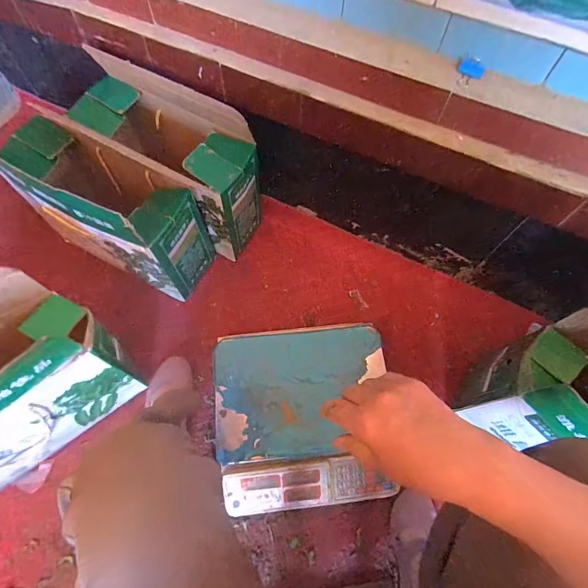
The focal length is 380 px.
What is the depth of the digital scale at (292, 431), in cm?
72.1
